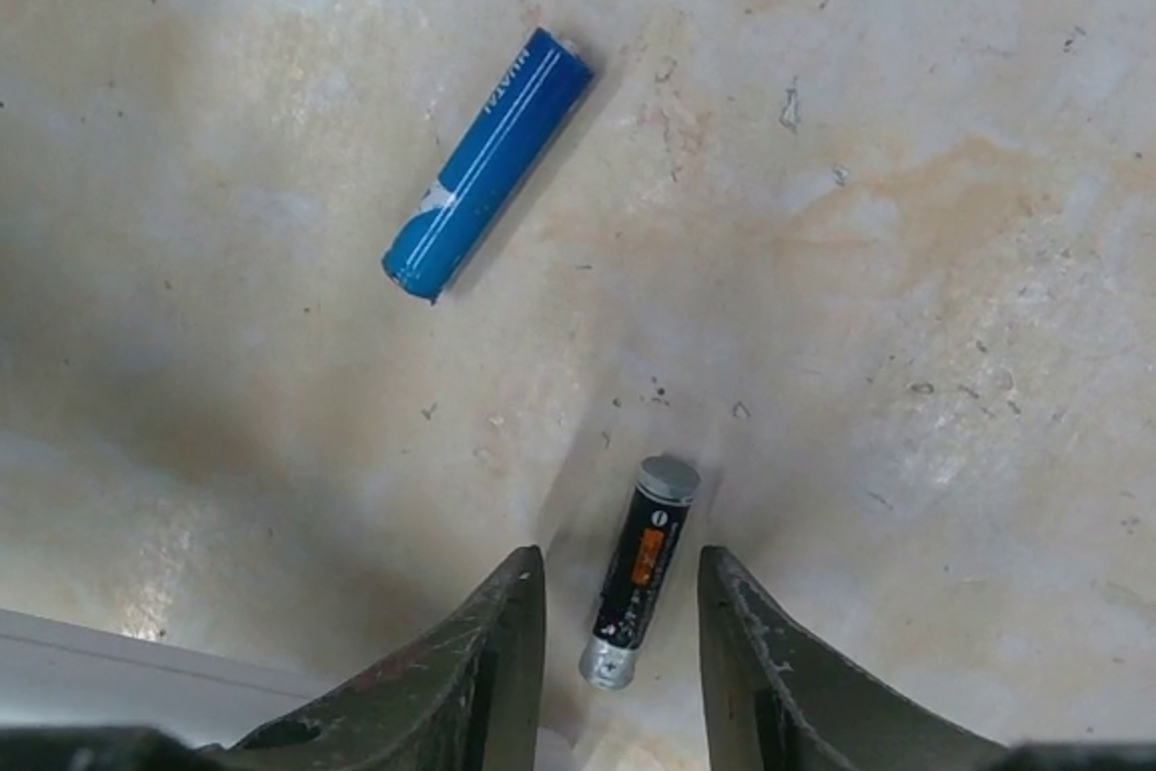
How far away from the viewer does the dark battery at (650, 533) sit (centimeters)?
14.0 cm.
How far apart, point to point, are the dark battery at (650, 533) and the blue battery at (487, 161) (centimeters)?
6.2 cm.
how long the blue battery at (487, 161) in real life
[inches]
1.7 in.
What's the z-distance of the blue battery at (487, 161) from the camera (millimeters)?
124 mm.
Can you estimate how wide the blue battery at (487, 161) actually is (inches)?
0.4 in.
